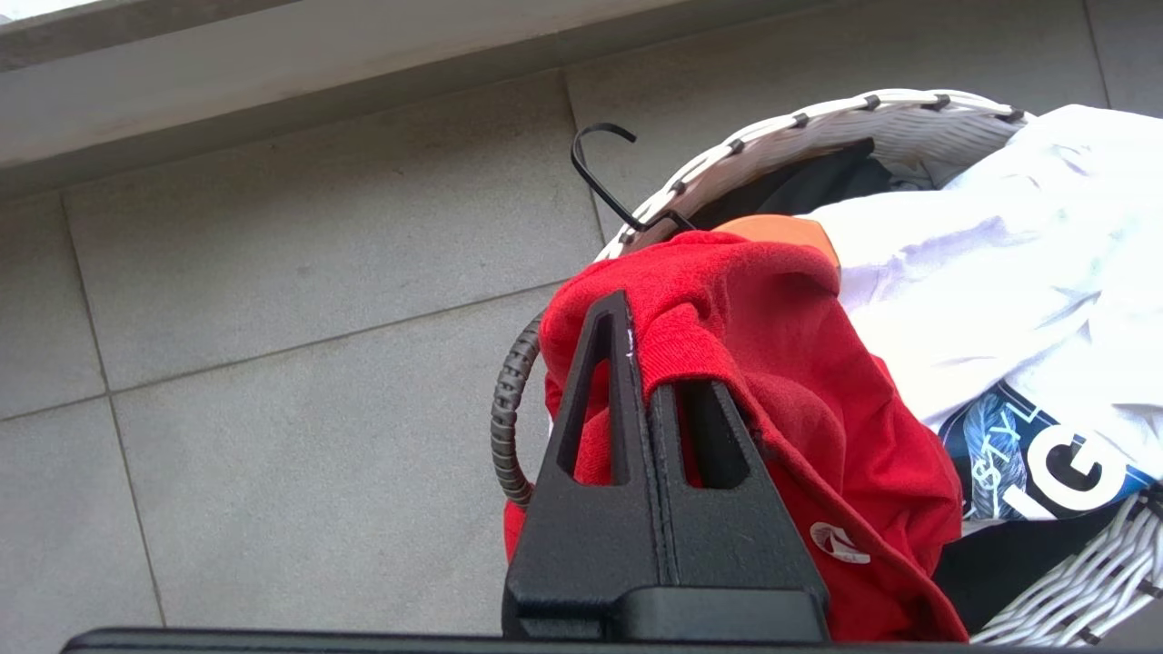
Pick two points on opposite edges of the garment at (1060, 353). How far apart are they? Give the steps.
True size ≈ 20.2 cm
Edges: (981, 162), (1120, 497)
Apparent size = √((1120 - 981)² + (497 - 162)²) = 363 px
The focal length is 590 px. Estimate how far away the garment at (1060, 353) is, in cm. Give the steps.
Distance from the camera = focal length · true size / apparent size = 590 · 20.2 / 363 = 32.8 cm
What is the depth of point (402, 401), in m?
0.699
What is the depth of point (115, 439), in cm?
70.4
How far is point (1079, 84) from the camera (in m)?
0.688
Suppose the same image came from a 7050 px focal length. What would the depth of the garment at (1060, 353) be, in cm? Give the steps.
Distance from the camera = focal length · true size / apparent size = 7050 · 20.2 / 363 = 392.3 cm
